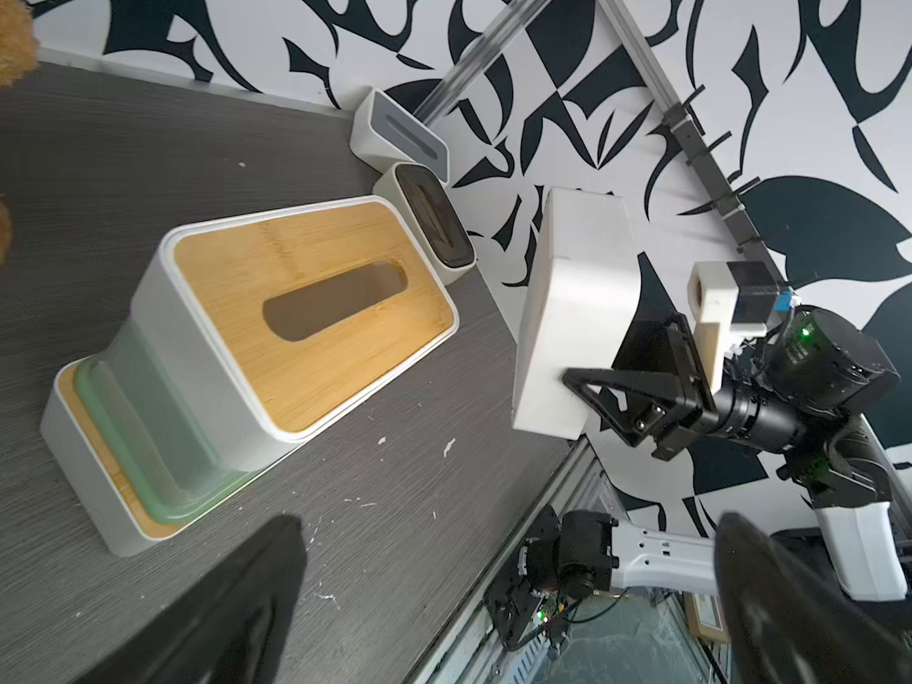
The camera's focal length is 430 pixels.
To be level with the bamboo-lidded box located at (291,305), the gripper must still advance 0.159 m.
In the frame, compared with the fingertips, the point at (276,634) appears lower.
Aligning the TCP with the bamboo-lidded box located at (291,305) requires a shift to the left.
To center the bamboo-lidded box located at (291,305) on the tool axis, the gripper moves 0.122 m left and 0.027 m down.
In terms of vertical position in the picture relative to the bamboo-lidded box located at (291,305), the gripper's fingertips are further down.
